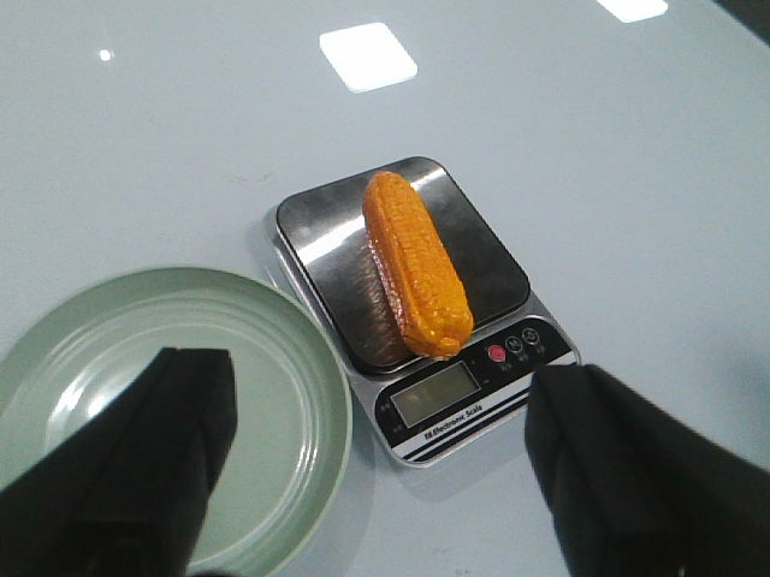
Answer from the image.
bigger irl: the scale at <426, 405> or the corn?
Answer:
scale
Hey, how would you shift the scale at <426, 405> so it ends up where the plate at <78, 357> is? Use the camera's left/right, up/down and forward/back. I need it in meters. A rough figure will do.
Answer:
left 0.20, up 0.03 and back 0.00
Which way, left or right, should the plate at <78, 357> be dragged across the image to reach the corn?
Answer:
right
With the scale at <426, 405> as the reference, is the corn down or up on screen?
Answer:
up
